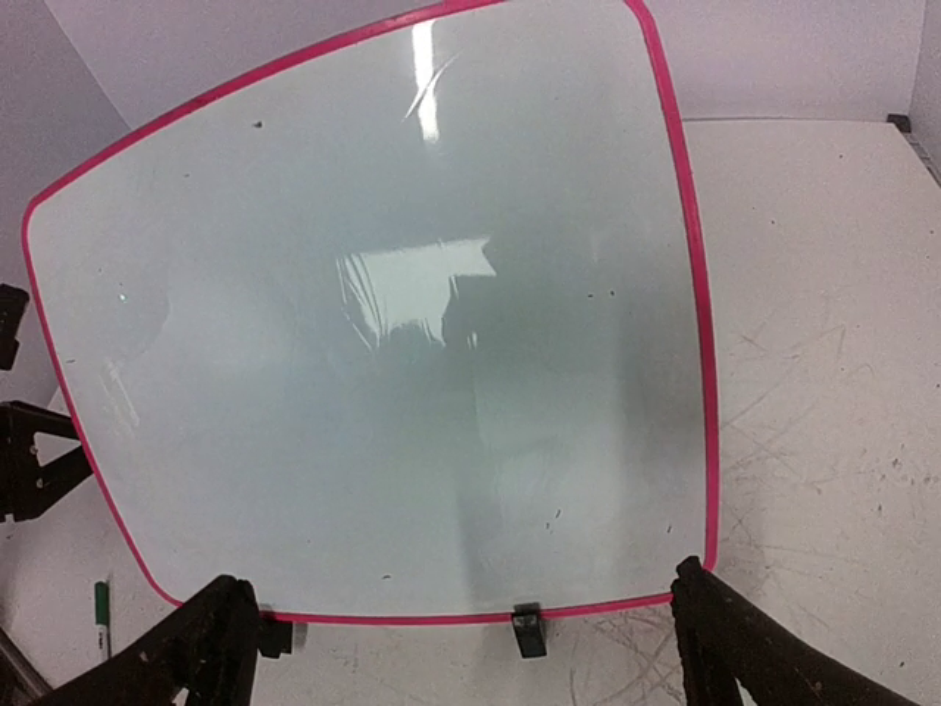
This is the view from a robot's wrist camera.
Want the pink strip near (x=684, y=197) farther from the image centre? Push it from which side, left or right?
left
As the wrist camera sees it, which direction, left or right, takes the gripper away from contact with the pink strip?
left
